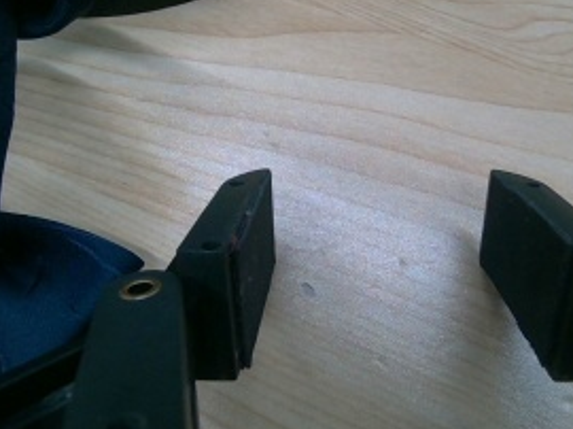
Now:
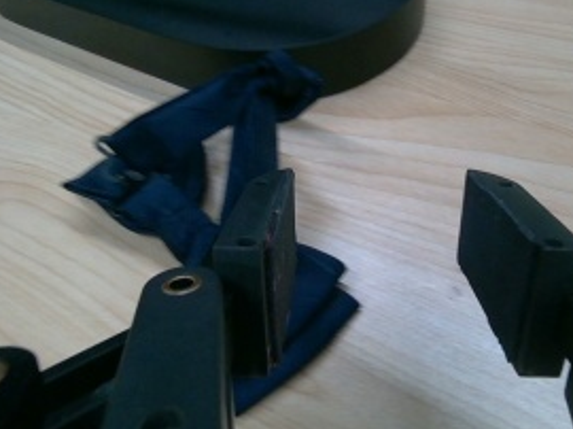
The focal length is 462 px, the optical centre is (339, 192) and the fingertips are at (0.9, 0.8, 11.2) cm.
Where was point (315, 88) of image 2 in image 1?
out of view
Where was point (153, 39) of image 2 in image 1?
out of view
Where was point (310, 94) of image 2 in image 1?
out of view
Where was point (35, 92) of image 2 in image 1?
out of view
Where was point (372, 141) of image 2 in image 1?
[222, 68]
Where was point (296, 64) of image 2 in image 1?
out of view
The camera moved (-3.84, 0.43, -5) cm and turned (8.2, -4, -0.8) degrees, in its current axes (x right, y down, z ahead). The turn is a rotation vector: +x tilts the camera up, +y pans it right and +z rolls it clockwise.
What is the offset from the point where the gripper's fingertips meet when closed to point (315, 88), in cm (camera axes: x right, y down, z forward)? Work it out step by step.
In image 1: out of view, so can't triangulate
Estimated depth: about 15.3 cm
Right of the camera = (x - centre x) * depth / focal length = (315 - 339) * 15.3 / 462 = -0.8 cm
Down from the camera = (y - centre y) * depth / focal length = (88 - 192) * 15.3 / 462 = -3.4 cm
From the fingertips = (right, down, depth) - fingertips = (-0.8, -3.4, 15.3) - (0.9, 0.8, 11.2) = (-1.7, -4.2, 4.1) cm
Between the fingers? no
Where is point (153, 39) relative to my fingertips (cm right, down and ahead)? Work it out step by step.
In image 1: out of view, so can't triangulate
Estimated depth: about 20.3 cm
Right of the camera = (x - centre x) * depth / focal length = (153 - 339) * 20.3 / 462 = -8.2 cm
Down from the camera = (y - centre y) * depth / focal length = (39 - 192) * 20.3 / 462 = -6.7 cm
From the fingertips = (right, down, depth) - fingertips = (-8.2, -6.7, 20.3) - (0.9, 0.8, 11.2) = (-9.1, -7.5, 9.1) cm
Between the fingers? no
